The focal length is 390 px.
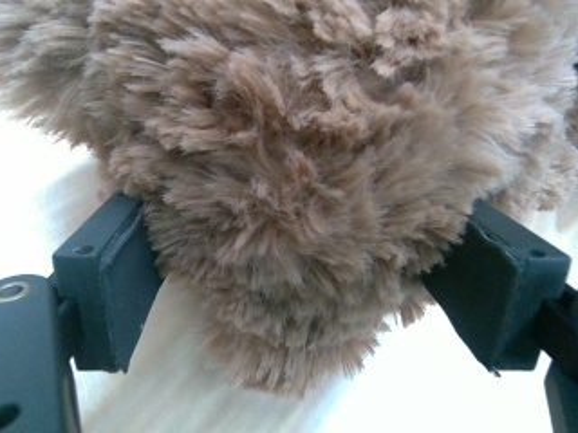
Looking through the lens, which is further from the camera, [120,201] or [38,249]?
[38,249]

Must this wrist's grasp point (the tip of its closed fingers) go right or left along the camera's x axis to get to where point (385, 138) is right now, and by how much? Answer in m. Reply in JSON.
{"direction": "right", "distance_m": 0.019}

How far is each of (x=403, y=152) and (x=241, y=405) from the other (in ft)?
0.353

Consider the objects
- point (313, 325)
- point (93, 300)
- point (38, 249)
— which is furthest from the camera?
point (38, 249)

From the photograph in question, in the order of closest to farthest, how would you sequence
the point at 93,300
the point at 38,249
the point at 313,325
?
1. the point at 93,300
2. the point at 313,325
3. the point at 38,249

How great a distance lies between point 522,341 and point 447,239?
0.024 metres

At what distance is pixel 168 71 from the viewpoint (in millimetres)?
73

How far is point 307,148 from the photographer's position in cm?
7.4

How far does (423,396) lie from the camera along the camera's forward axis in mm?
165

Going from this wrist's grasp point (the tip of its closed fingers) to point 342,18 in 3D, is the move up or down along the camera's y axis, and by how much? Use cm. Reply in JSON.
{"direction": "up", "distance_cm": 3.0}

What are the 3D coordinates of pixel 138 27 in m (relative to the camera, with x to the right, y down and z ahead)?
(-0.029, -0.037, 0.074)

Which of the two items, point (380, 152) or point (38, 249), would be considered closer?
point (380, 152)

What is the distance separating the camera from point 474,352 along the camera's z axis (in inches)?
3.38

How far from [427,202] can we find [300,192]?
2.5cm

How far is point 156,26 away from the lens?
72mm

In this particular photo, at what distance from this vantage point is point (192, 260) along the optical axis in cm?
8.8

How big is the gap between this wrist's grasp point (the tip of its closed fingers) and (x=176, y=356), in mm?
72

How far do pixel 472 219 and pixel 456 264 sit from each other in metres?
0.011

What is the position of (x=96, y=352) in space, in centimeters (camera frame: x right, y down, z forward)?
(-3.7, 2.6, 7.3)

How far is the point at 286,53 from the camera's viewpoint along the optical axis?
0.070 metres

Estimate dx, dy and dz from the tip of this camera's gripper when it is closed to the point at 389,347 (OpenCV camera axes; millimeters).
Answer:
(44, 60, 60)

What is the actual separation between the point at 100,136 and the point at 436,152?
7.3 cm

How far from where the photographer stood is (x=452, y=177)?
7.8 cm

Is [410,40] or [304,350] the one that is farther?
[304,350]

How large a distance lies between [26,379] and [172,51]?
0.059m

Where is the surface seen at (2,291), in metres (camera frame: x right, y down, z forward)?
(-0.052, 0.014, 0.067)

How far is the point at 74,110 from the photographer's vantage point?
8.9 cm
